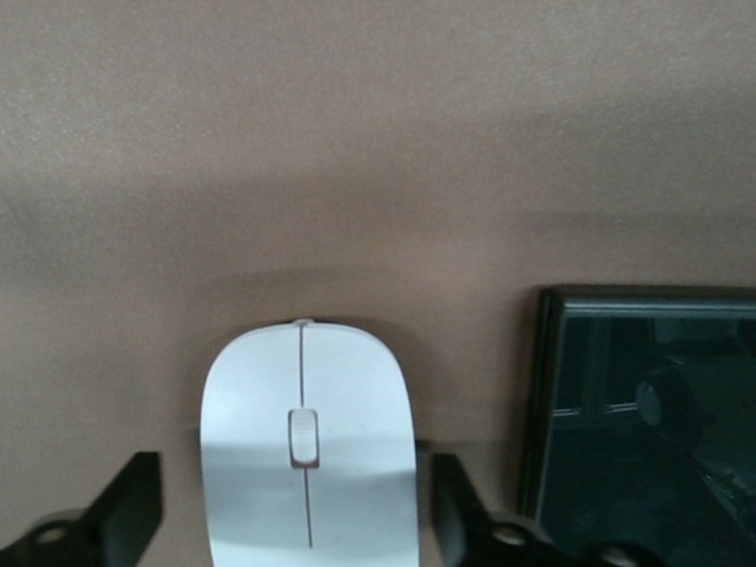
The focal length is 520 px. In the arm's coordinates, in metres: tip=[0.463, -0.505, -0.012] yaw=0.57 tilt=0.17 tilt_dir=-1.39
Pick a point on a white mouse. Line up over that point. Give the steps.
White mouse: at (305, 482)
Where the gripper would land: (296, 488)
Gap right in the picture: about 0.005 m
Gap up in the picture: about 0.019 m
Picture right, in the arm's axes = (cos(yaw), sin(yaw)) = (cos(0.57), sin(0.57)) = (0.842, 0.540)
Picture up, in the arm's axes = (-sin(yaw), cos(yaw)) = (-0.540, 0.842)
Move = gap right * picture right + gap up * picture up = 0.005 * (0.842, 0.540) + 0.019 * (-0.540, 0.842) = (-0.006, 0.019) m
Goal = tip + move = (0.463, -0.505) + (-0.006, 0.019) = (0.457, -0.486) m
Length of the move = sqrt((-0.006)^2 + 0.019^2) = 0.01992 m
Lined up already (within 0.02 m)? 0.01992 < 0.02, so yes
